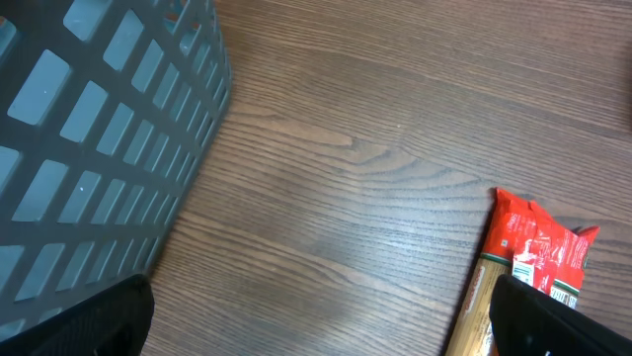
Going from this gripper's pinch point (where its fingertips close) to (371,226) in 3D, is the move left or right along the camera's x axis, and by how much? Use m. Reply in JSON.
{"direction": "right", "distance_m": 0.053}

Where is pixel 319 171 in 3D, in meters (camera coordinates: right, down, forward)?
(0.002, -0.008, 0.322)

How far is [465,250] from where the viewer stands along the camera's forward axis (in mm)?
305

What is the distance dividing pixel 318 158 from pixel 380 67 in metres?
0.120

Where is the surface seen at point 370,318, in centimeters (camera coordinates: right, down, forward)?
(4.9, 12.8, 29.5)

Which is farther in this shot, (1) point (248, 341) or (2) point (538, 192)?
(2) point (538, 192)

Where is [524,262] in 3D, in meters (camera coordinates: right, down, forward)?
(0.170, 0.068, 0.262)

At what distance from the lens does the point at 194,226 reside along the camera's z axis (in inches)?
12.37

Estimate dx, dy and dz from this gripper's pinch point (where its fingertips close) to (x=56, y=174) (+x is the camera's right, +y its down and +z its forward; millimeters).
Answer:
(-107, -36, 36)

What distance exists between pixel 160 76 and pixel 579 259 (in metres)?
0.343

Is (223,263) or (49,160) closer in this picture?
(49,160)

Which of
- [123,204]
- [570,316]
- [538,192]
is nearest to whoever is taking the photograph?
[570,316]

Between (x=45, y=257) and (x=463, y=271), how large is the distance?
0.309 meters

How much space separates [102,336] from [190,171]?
0.220 meters

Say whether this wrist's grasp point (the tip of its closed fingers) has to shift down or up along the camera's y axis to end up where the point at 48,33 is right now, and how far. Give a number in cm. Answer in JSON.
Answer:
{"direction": "up", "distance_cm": 8.2}

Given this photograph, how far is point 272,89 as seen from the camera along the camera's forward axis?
13.40 inches

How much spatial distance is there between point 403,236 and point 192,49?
238 mm

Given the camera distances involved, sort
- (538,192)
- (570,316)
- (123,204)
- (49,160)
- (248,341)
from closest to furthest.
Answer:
(570,316) → (49,160) → (123,204) → (248,341) → (538,192)

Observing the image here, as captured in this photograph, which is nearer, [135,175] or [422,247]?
[135,175]

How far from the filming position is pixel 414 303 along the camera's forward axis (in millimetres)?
297

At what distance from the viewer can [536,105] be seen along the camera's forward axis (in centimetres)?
33.2

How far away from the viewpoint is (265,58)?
34.7cm

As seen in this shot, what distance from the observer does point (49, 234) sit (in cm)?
14.0

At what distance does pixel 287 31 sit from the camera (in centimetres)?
35.3

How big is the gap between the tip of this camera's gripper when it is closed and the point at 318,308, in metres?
0.220

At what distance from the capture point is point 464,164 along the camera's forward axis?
0.321 m

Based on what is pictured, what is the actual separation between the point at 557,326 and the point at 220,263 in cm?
28.5
